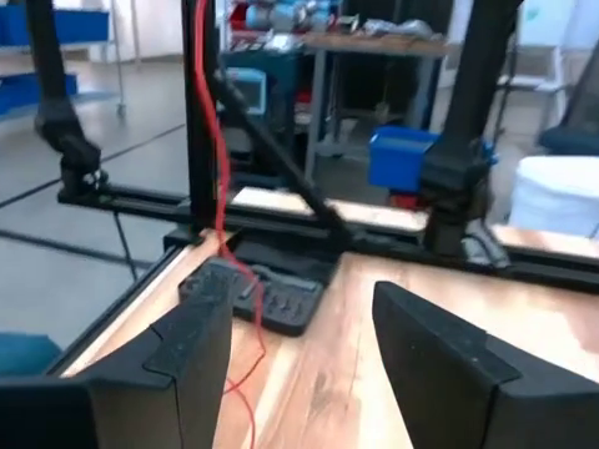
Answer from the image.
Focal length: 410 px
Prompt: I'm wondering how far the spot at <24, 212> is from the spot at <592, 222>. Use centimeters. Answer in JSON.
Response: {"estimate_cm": 271}

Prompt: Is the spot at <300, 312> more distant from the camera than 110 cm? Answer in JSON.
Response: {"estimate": false}

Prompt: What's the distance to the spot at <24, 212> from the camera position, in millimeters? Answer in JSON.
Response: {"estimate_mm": 2193}

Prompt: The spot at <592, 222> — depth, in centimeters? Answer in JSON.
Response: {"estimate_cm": 152}

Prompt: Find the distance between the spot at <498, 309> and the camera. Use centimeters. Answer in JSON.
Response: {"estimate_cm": 50}

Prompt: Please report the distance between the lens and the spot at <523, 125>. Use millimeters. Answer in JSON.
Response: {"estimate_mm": 4208}

